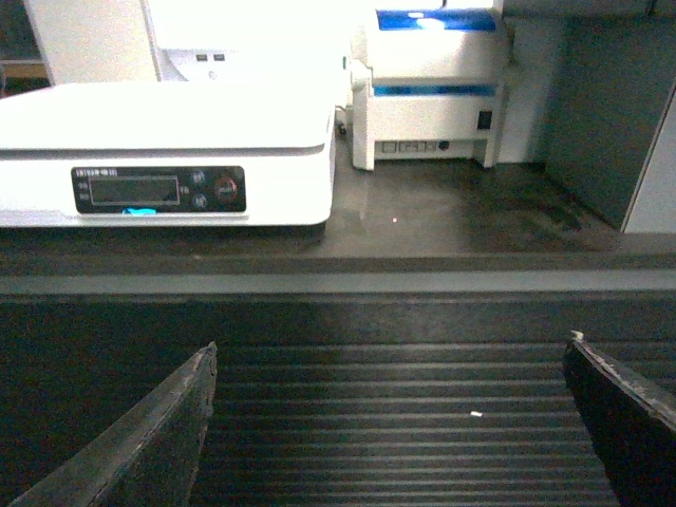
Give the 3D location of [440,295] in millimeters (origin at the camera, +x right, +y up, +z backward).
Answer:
(79, -26, -351)

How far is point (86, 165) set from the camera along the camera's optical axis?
31.3 centimetres

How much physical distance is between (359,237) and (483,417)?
0.216 metres

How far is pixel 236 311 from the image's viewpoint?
0.346 metres

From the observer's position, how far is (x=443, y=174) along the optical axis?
0.498 metres

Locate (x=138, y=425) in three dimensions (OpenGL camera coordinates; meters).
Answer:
(-0.037, -0.029, -0.075)

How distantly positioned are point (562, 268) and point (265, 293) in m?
0.238

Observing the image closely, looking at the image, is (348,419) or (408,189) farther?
(408,189)

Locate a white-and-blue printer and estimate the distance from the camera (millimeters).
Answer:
[434,105], 466 millimeters

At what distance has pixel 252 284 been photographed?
0.341 meters

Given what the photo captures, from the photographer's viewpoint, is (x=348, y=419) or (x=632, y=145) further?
(x=348, y=419)

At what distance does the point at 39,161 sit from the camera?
0.313 metres

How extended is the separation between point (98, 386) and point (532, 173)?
1.646ft

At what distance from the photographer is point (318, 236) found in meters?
0.359

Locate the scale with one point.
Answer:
[170,148]

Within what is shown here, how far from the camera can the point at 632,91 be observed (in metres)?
0.336

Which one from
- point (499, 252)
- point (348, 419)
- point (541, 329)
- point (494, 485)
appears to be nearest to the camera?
point (499, 252)

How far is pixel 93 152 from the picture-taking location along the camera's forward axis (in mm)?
318

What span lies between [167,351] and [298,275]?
13.5cm
